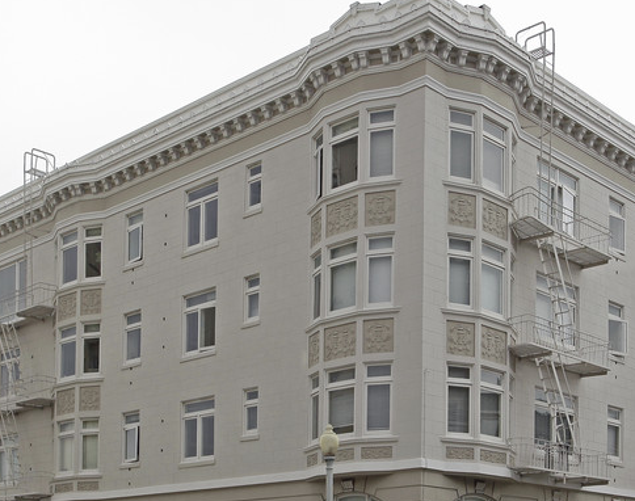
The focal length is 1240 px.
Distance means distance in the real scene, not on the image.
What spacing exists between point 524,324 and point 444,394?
437 cm

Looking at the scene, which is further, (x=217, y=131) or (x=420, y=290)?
(x=217, y=131)

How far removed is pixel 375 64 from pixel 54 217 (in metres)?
16.8

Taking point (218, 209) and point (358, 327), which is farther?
point (218, 209)

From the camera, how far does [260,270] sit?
120 feet

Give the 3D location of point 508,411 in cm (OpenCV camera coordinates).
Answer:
(506, 426, 3275)

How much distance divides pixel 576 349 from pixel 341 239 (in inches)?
335

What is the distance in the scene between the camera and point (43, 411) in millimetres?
44526

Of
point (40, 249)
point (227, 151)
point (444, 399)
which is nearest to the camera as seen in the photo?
point (444, 399)

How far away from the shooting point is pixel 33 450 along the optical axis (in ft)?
146

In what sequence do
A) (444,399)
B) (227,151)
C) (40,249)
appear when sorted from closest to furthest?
(444,399)
(227,151)
(40,249)

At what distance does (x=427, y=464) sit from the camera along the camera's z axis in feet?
99.0

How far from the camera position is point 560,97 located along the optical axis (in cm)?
3733

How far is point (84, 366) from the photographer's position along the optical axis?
4226cm

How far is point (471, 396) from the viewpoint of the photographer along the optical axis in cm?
3160

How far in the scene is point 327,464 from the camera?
26394 millimetres

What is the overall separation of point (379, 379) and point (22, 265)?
67.5 feet

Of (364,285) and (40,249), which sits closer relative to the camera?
(364,285)

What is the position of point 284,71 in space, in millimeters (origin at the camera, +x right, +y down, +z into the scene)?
(-984, -5251, 36889)

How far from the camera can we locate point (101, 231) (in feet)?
142

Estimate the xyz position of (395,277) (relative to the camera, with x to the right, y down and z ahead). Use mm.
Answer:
(1998, 690, 31818)

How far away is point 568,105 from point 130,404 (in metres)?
16.8

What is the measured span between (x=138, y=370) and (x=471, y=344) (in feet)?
42.6
